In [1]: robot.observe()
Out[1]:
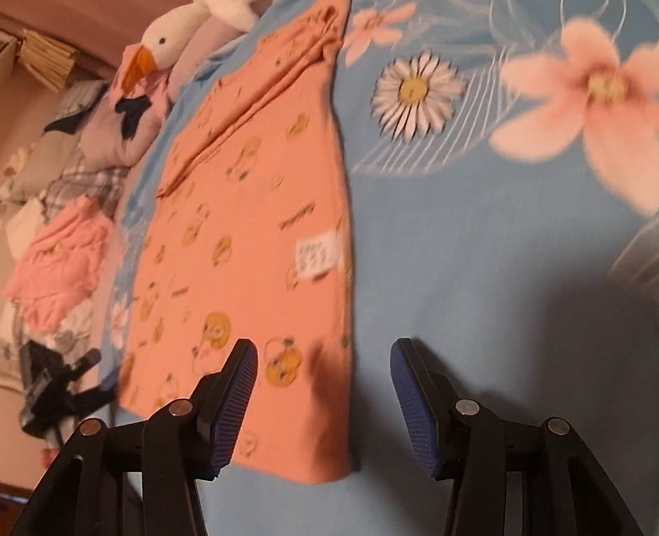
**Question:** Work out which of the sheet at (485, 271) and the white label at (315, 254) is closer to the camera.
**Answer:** The sheet.

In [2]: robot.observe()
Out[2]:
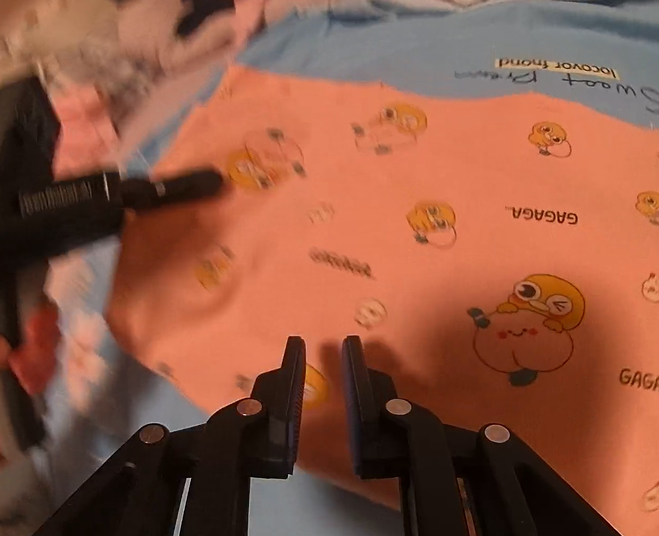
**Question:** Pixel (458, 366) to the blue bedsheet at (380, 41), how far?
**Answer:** 320 millimeters.

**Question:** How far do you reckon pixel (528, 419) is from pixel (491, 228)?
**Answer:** 84 millimeters.

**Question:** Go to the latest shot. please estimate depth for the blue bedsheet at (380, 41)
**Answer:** 275 millimeters.

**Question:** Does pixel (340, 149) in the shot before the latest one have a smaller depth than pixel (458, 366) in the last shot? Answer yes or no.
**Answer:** No.

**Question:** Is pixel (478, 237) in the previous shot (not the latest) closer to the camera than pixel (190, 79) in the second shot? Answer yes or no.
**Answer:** Yes.

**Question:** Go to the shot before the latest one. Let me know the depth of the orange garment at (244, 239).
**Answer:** 224 millimeters.

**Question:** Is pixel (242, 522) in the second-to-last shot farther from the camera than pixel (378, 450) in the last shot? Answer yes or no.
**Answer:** Yes.

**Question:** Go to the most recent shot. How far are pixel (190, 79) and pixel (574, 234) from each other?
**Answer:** 662 millimeters.

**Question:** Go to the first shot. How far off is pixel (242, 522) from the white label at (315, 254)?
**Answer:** 163 millimeters.

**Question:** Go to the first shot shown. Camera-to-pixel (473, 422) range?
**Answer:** 67 millimeters.

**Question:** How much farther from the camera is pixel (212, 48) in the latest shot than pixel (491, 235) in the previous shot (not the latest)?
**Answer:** 417 millimeters.

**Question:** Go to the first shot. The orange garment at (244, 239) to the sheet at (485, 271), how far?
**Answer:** 167 millimeters.

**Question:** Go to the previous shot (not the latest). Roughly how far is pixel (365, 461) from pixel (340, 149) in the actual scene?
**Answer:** 165 millimeters.

